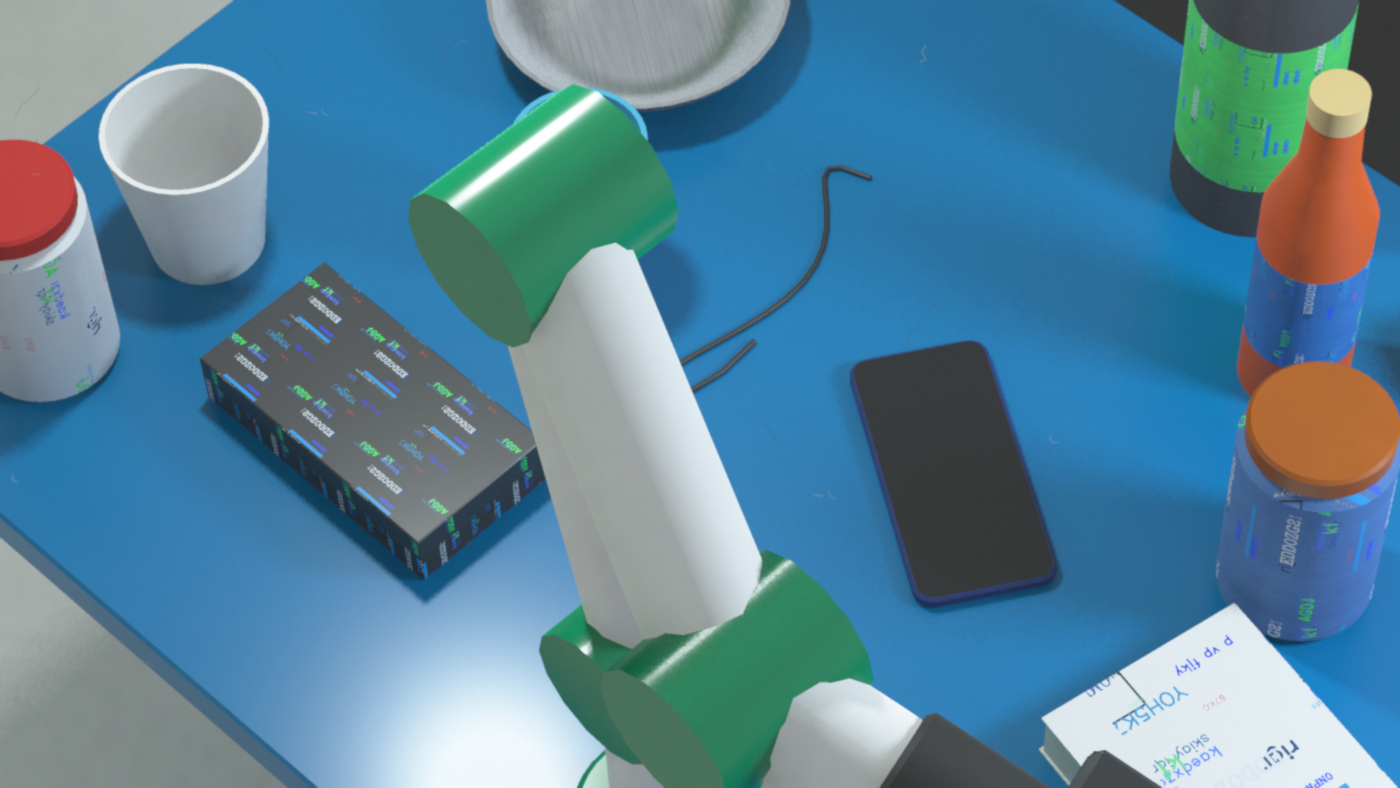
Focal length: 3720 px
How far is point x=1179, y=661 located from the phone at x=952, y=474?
0.17 m

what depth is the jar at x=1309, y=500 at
1.81 m

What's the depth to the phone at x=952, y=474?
1.97 m

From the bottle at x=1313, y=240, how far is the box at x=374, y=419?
0.50 m

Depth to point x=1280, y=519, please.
1.83 m

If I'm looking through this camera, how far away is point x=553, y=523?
1.97 m

